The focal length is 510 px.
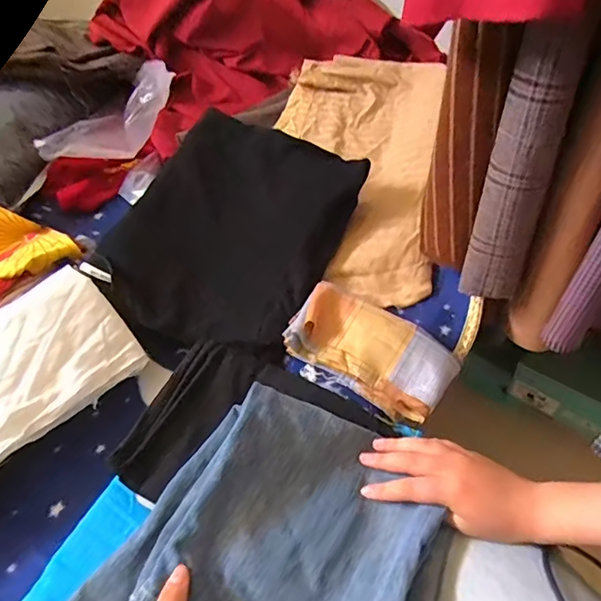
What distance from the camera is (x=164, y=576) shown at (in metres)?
0.377

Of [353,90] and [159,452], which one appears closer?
[159,452]

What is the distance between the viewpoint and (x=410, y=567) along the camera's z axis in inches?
15.74

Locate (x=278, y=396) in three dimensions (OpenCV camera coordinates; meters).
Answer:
(-0.020, 0.085, 0.456)

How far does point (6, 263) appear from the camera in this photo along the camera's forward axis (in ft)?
1.982

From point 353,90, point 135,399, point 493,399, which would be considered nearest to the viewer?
point 135,399

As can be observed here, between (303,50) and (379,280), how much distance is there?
0.530 meters

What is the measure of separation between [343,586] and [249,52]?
836 millimetres

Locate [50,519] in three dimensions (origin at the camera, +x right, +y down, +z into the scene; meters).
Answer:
(-0.241, 0.212, 0.496)

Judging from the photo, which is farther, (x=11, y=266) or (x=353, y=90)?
(x=353, y=90)

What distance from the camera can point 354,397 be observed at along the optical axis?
0.544m

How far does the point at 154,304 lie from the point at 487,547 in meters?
0.413

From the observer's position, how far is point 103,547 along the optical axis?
446mm

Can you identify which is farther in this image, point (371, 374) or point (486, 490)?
point (371, 374)

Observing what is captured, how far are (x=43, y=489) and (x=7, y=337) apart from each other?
15.7 cm

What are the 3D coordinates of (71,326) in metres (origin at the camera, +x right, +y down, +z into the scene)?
(-0.240, 0.027, 0.537)

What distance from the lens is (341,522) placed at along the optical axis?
43.6 cm

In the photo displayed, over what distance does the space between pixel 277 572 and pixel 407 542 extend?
0.107m

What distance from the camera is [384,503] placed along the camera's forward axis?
444 mm

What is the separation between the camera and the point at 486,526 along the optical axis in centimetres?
41.8

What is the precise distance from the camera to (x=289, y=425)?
43.8 cm

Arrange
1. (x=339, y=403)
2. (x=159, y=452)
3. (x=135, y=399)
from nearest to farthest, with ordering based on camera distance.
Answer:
(x=159, y=452), (x=339, y=403), (x=135, y=399)

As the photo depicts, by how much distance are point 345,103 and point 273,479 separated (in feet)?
2.133
